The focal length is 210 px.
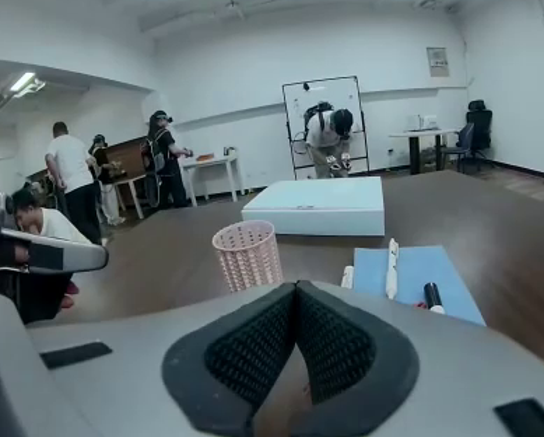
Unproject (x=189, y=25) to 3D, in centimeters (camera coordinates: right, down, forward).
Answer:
(-152.1, -312.4, 259.2)

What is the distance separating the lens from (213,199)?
3793 millimetres

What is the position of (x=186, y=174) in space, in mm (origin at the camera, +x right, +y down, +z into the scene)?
(-1526, -741, 3623)

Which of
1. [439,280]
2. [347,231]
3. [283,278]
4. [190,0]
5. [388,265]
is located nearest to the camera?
[439,280]

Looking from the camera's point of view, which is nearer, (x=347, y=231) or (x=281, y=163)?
(x=347, y=231)

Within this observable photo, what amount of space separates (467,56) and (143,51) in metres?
5.81

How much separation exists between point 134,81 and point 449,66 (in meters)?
5.38

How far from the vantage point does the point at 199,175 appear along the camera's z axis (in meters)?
3.71

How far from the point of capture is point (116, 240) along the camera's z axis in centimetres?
62.8

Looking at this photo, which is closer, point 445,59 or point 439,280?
point 439,280

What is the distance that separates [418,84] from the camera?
258.8cm

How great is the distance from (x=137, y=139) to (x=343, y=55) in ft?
12.85

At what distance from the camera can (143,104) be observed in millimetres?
3193

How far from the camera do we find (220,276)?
38.0 cm

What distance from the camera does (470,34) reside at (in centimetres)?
183.6

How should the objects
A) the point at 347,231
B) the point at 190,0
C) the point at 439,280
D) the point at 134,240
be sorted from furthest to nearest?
1. the point at 190,0
2. the point at 134,240
3. the point at 347,231
4. the point at 439,280

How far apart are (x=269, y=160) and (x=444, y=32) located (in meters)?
4.06

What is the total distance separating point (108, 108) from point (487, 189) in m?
5.05

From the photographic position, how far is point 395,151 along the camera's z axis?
3.12 meters

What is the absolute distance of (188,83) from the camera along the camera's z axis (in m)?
3.08

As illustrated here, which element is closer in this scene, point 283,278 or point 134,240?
point 283,278

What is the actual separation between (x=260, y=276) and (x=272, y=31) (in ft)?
12.52

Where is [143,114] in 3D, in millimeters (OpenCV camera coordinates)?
(-2390, -1772, 3283)
